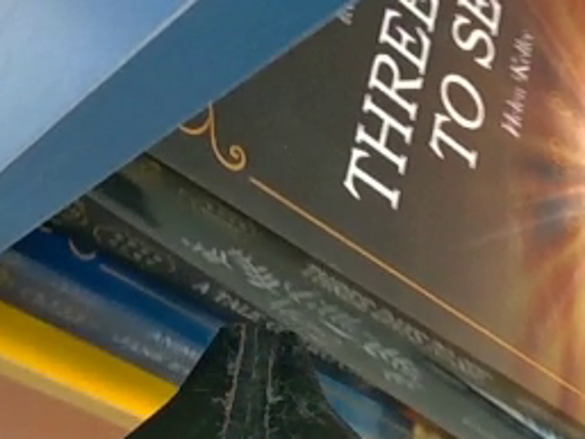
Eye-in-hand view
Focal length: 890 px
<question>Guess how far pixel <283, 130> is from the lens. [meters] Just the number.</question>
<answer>0.159</answer>
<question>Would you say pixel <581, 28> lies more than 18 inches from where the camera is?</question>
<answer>No.</answer>
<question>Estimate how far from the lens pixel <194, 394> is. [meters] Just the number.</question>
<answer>0.110</answer>
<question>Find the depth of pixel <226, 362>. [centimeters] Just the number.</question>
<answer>12.3</answer>
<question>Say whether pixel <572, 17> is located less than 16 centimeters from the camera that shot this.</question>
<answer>No.</answer>
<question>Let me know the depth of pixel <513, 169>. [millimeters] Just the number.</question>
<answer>199</answer>
